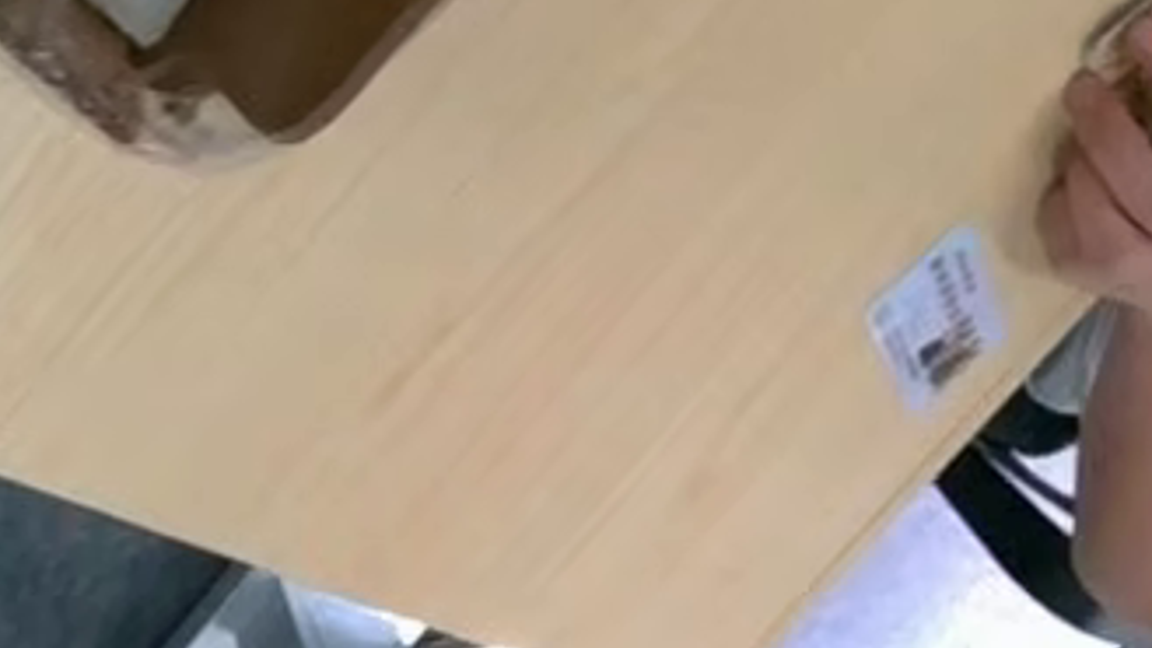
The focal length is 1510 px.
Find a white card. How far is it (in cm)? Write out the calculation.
Position in the image: (933, 324)
Opposite edges: (888, 367), (986, 277)
Size in pixels = sqrt((986 - 888)^2 + (367 - 277)^2) = 133 px
Actual size: about 5.3 cm
Distance from the camera = focal length * actual size / size in pixels = 1510 * 5.3 / 133 = 60.2 cm
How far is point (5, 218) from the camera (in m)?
0.34
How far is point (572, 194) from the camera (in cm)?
43.7
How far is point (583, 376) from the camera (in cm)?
49.2
